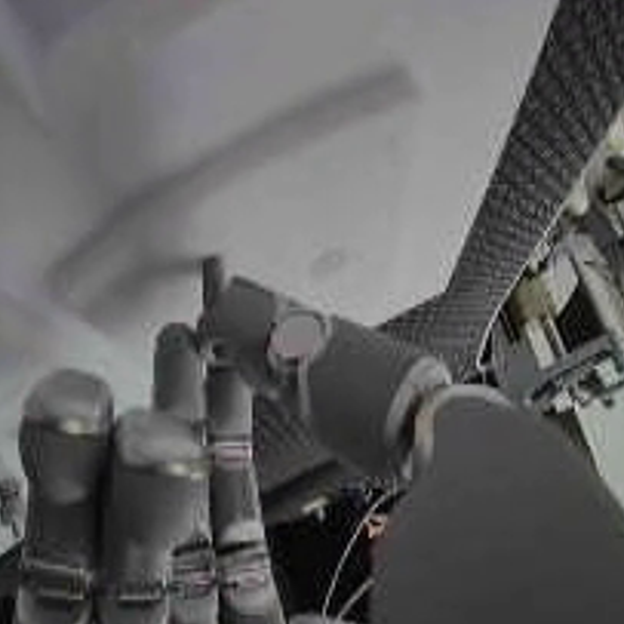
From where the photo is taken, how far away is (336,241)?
0.162 meters

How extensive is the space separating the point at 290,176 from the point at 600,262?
2.947 metres

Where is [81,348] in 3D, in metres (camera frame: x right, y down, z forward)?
(-0.081, 0.006, 0.135)

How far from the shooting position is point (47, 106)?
0.075m

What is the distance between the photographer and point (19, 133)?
75mm

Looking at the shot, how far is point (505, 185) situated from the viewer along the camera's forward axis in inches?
7.76

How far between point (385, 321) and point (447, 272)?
0.047 metres

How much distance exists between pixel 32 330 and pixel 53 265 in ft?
0.080

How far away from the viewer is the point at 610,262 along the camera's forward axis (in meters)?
2.095

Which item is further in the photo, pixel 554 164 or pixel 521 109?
pixel 554 164

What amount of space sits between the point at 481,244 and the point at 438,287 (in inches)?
1.39

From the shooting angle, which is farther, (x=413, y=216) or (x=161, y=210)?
(x=413, y=216)

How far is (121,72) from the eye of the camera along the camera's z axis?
79mm

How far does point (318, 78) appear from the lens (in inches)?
4.10

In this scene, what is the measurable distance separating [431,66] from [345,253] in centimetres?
7.3

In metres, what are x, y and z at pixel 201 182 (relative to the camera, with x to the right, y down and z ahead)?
(-0.029, -0.029, 0.111)

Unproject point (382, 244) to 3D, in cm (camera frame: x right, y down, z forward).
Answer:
(3.1, -2.4, 18.4)

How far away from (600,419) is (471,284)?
3.022 m

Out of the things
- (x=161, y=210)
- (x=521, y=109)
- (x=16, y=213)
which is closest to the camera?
(x=16, y=213)

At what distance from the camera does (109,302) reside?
0.125 m

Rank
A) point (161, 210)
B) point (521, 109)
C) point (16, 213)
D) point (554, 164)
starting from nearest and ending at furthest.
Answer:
point (16, 213), point (161, 210), point (521, 109), point (554, 164)

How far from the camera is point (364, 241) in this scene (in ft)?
0.569

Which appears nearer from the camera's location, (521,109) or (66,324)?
(66,324)
